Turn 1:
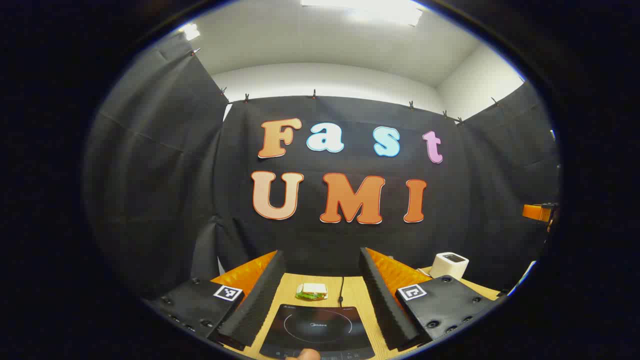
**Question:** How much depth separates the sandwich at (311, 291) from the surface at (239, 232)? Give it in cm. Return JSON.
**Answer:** {"answer_cm": 37.9}

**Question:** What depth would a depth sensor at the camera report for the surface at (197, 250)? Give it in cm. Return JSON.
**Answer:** {"answer_cm": 59.6}

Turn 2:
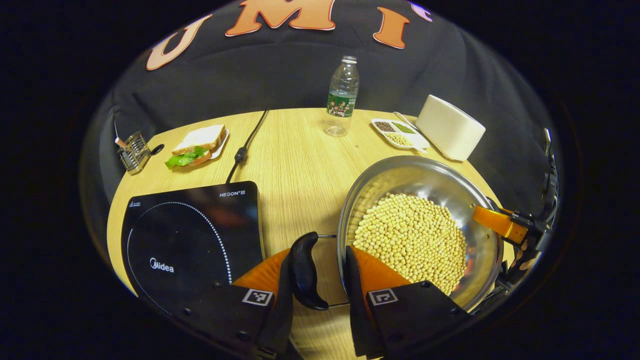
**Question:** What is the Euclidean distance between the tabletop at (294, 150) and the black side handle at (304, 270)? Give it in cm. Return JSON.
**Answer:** {"answer_cm": 24.7}

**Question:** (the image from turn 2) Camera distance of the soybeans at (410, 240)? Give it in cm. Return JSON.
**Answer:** {"answer_cm": 15.7}

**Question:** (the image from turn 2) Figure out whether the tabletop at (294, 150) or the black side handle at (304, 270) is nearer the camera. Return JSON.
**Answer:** {"answer": "black side handle"}

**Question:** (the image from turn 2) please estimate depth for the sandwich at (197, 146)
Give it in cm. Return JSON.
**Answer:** {"answer_cm": 23.4}

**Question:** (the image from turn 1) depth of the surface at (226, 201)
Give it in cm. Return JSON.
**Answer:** {"answer_cm": 88.6}

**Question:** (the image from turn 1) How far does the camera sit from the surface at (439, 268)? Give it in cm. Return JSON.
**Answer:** {"answer_cm": 54.3}

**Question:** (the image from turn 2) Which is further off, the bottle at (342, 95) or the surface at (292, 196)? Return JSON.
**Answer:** {"answer": "bottle at (342, 95)"}

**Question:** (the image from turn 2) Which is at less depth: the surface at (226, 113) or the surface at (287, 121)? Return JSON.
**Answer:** {"answer": "surface at (287, 121)"}

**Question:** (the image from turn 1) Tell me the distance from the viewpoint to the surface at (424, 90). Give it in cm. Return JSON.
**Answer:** {"answer_cm": 159.8}

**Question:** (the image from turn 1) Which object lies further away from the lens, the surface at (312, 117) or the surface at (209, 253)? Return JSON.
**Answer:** {"answer": "surface at (312, 117)"}

